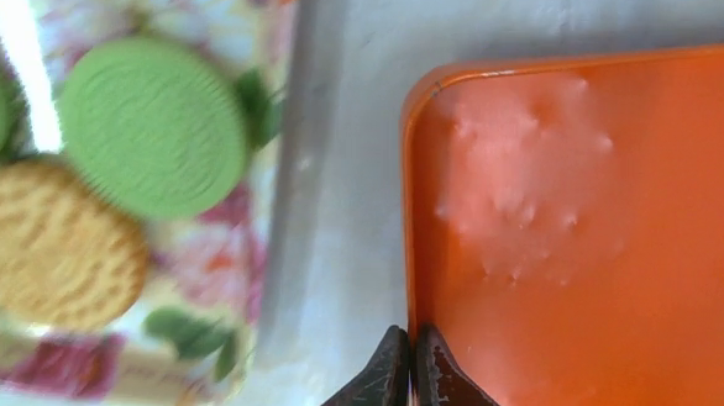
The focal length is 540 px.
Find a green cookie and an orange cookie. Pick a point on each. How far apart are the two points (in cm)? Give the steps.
Green cookie: pixel (151, 116), depth: about 12.8 cm
Orange cookie: pixel (50, 254), depth: about 14.0 cm
Offset in the image plane: about 4.7 cm
Depth offset = 14.0 - 12.8 = 1.2 cm
Straight-line distance = sqrt(offset in the image plane^2 + depth offset^2) = sqrt(4.7^2 + 1.2^2) = 4.9 cm
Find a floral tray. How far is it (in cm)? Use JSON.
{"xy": [166, 362], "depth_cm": 16.9}
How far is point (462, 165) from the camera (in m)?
0.14
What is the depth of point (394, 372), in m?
0.10
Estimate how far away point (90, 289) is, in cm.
14.5
